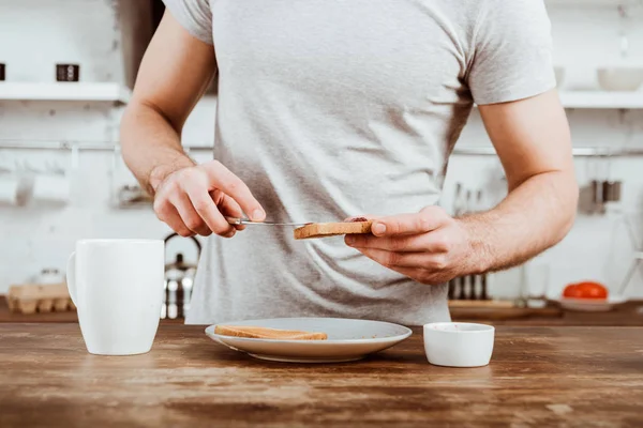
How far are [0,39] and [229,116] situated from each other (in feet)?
6.81

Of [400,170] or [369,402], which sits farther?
[400,170]

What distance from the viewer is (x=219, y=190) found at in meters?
1.05

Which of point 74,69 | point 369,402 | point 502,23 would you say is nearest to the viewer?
point 369,402

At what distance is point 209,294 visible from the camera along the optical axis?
4.46 feet

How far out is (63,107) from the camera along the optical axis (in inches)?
120

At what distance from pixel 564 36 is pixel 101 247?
2628mm

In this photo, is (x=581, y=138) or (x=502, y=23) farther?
(x=581, y=138)

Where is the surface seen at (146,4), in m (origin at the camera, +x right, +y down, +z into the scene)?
(-0.67, -0.80, 2.97)

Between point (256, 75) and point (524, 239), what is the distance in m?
0.51

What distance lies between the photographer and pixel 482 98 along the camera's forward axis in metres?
1.32

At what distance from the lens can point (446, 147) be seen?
4.57ft

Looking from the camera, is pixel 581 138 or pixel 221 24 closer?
pixel 221 24

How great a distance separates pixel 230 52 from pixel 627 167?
2240mm

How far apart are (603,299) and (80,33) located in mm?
2175

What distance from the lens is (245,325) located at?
0.97 m

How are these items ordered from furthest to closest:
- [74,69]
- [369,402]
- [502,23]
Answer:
[74,69] → [502,23] → [369,402]

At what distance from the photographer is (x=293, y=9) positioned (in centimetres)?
131

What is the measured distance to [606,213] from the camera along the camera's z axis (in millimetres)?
3082

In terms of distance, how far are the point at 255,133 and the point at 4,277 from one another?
2.06m

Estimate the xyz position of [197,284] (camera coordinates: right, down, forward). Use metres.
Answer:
(-0.22, 0.12, 1.39)

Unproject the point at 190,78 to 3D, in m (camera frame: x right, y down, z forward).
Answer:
(-0.24, -0.25, 1.46)

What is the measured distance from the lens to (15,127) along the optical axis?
9.97 ft
